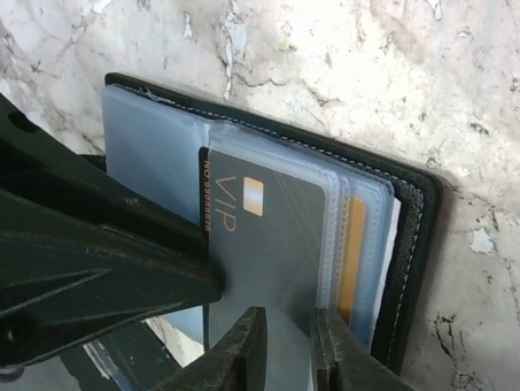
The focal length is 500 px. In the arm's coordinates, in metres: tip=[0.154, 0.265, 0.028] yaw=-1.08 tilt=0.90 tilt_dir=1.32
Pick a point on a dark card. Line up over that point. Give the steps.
Dark card: at (264, 206)
Where the gripper would land: (308, 308)
Gap right in the picture ≈ -0.014 m
Gap up in the picture ≈ 0.030 m
Picture right, in the arm's axes = (cos(yaw), sin(yaw)) = (cos(-1.08), sin(-1.08)) = (0.471, -0.882)
Picture up, in the arm's axes = (-sin(yaw), cos(yaw)) = (0.882, 0.471)
Move = gap right * picture right + gap up * picture up = -0.014 * (0.471, -0.882) + 0.030 * (0.882, 0.471) = (0.020, 0.026) m
New position = tip + move = (0.154, 0.265) + (0.020, 0.026) = (0.174, 0.291) m
Length of the move = sqrt(0.020^2 + 0.026^2) = 0.033 m
Lined up to begin with (within 0.02 m)? 0.033 >= 0.02, so no
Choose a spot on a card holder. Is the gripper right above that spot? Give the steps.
Card holder: at (416, 185)
Where the gripper would land: (308, 308)
Gap right in the picture ≈ 0.032 m
Gap up in the picture ≈ 0.042 m
Picture right, in the arm's axes = (cos(yaw), sin(yaw)) = (cos(-1.08), sin(-1.08)) = (0.471, -0.882)
Picture up, in the arm's axes = (-sin(yaw), cos(yaw)) = (0.882, 0.471)
Move = gap right * picture right + gap up * picture up = 0.032 * (0.471, -0.882) + 0.042 * (0.882, 0.471) = (0.052, -0.008) m
New position = tip + move = (0.154, 0.265) + (0.052, -0.008) = (0.206, 0.257) m
Length of the move = sqrt(0.052^2 + (-0.008)^2) = 0.053 m
Lined up (within 0.02 m)? 0.053 >= 0.02, so no
